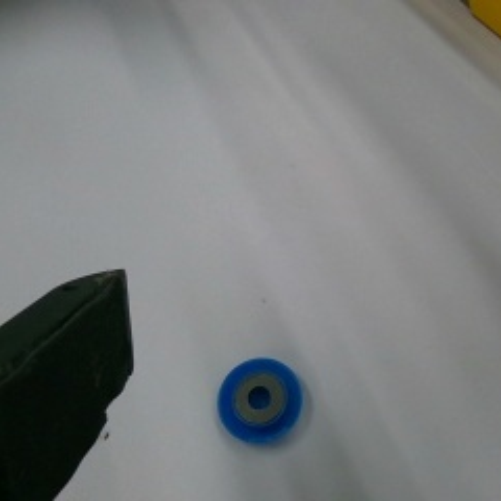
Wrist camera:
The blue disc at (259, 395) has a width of 3.0 centimetres.
